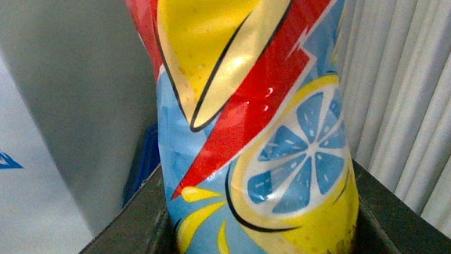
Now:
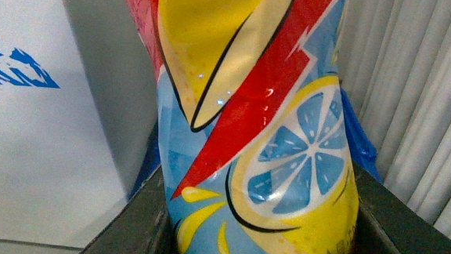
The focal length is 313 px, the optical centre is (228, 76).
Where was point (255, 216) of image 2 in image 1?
moved
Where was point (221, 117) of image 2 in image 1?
moved
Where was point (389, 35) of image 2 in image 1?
[347, 70]
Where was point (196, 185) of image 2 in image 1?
moved
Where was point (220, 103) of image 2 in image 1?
moved
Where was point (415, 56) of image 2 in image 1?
[371, 93]
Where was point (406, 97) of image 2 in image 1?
[368, 130]
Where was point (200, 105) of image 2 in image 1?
moved
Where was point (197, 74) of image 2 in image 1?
moved
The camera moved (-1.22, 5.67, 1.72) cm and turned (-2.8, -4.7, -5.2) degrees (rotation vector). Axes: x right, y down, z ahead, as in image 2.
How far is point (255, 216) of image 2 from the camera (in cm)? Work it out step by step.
Match in image 1: it moved, so can't triangulate
Estimated depth ≈ 6.3 cm
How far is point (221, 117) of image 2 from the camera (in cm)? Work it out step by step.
Match in image 1: it moved, so can't triangulate
Estimated depth ≈ 6.4 cm
